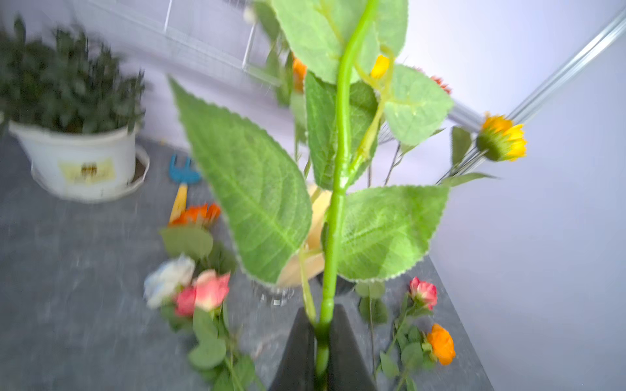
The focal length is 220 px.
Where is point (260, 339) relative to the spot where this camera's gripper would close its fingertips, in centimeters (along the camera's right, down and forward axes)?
(-9.8, 19.6, 29.8)

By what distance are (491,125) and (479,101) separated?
33.9 cm

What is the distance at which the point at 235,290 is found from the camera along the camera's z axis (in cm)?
42.6

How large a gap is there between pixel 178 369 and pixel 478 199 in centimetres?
85.6

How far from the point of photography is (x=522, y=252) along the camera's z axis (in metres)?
0.58

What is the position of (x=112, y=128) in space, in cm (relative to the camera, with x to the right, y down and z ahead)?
(-32.9, -9.8, 35.6)

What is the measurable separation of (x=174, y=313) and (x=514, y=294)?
0.78 meters

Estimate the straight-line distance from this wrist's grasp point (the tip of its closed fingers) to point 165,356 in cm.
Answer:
36.8

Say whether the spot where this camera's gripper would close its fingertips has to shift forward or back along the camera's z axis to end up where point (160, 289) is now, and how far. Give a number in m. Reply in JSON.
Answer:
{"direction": "forward", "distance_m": 0.245}

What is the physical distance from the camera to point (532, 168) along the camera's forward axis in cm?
61.2

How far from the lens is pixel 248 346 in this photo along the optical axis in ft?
1.25

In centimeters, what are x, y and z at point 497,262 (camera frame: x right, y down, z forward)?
(51.7, 18.5, 62.3)

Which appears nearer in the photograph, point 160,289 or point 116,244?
point 160,289

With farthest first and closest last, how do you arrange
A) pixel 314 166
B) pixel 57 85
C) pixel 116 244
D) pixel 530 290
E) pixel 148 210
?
pixel 530 290 > pixel 148 210 > pixel 116 244 > pixel 57 85 > pixel 314 166

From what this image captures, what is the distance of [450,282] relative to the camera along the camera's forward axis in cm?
71.4

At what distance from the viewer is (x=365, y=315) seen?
0.51 meters

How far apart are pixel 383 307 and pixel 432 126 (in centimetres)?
54.8

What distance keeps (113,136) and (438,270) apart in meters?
0.92

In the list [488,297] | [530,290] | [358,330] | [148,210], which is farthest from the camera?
[488,297]

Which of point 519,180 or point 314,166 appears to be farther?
point 519,180

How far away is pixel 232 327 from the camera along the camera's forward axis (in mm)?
387

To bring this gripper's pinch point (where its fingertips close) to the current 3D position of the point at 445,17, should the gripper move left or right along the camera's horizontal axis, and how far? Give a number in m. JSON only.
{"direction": "right", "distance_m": 0.293}

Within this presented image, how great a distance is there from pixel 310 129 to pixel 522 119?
34.49 inches

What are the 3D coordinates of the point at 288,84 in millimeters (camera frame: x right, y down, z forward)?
(-36, -135, 294)

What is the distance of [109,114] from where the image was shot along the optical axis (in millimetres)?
351

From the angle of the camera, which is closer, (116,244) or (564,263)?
(116,244)

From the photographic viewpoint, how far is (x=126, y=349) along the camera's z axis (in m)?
0.31
